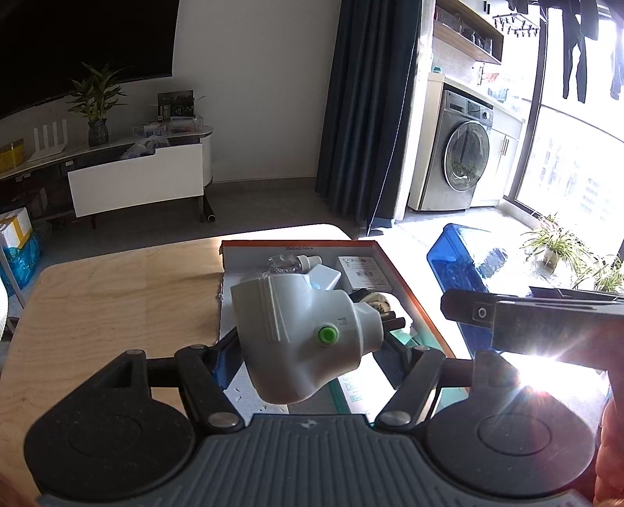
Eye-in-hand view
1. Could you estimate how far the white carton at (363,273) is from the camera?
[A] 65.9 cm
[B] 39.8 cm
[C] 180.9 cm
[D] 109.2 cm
B
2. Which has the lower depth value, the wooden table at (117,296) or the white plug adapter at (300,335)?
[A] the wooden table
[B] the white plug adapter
B
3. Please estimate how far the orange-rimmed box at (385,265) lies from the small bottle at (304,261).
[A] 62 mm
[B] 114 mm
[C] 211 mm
B
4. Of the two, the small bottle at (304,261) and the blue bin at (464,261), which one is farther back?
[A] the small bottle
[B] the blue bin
A
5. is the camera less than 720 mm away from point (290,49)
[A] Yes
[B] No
B
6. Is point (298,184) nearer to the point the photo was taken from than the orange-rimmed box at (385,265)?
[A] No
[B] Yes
A
